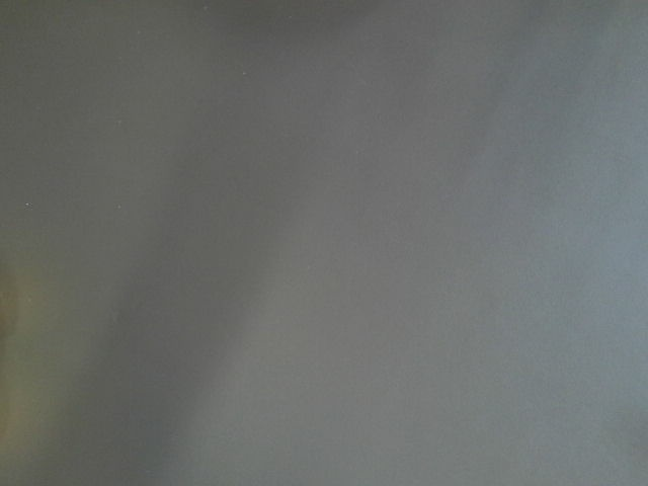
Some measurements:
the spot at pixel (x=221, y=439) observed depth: 0.355 meters
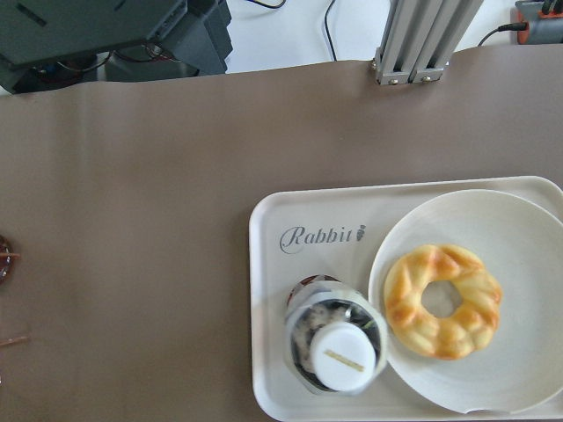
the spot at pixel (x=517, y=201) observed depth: 0.374 meters
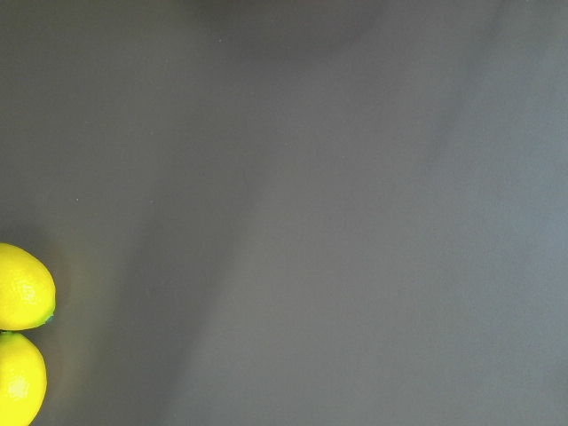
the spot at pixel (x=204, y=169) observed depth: 0.385 meters
